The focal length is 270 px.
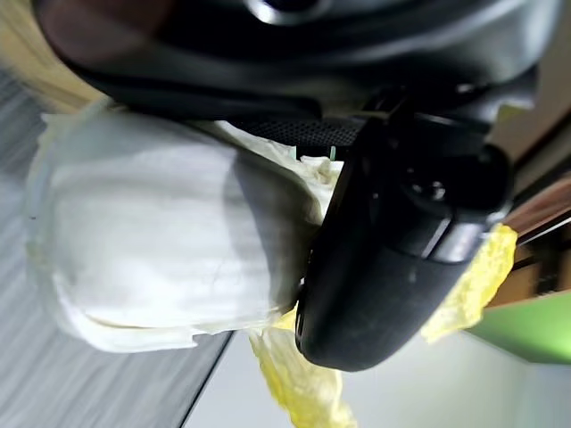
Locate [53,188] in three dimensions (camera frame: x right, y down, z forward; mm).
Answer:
(-70, -11, 77)

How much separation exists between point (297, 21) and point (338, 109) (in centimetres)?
2.2

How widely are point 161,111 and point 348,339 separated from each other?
0.256 feet

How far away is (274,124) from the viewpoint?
0.242 ft

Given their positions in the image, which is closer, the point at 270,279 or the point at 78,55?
the point at 78,55

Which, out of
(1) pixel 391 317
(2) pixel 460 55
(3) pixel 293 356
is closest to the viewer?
(2) pixel 460 55

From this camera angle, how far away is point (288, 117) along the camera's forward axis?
0.07 metres

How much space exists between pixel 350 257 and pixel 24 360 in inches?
51.62

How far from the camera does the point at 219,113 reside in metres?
0.07

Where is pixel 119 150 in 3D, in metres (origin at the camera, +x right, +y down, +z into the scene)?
(-0.050, -0.021, 0.076)

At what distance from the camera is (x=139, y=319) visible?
7.5cm

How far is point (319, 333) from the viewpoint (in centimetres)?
7.6

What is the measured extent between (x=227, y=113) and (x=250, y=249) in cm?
3.6

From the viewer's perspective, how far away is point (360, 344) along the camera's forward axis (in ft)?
0.25

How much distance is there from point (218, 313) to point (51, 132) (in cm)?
7.2

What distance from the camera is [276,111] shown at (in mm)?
66

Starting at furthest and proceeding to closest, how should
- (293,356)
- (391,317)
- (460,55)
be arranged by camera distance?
1. (293,356)
2. (391,317)
3. (460,55)

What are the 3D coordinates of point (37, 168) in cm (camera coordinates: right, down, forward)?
(-7.8, -1.7, 8.0)

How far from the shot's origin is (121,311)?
0.07m

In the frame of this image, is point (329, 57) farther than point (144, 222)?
No

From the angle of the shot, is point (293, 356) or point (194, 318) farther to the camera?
point (293, 356)

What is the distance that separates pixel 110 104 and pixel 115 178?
0.02 metres

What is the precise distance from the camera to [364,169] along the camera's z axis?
5.6 cm
